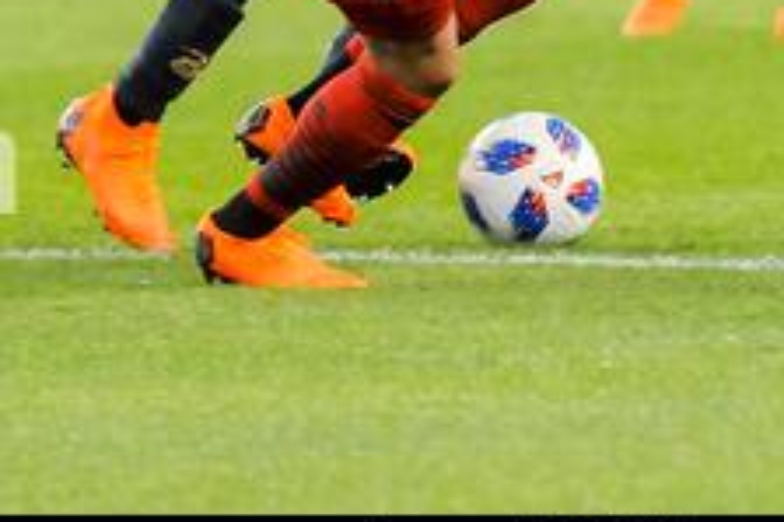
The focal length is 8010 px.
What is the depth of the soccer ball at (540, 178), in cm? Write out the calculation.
Endpoints: (457, 178), (604, 178)
True size ≈ 30.0 cm
Size in the image = 604 - 457 = 147 px
Distance from the camera = focal length * true size / size in the image = 8010 * 30.0 / 147 = 1634.7 cm
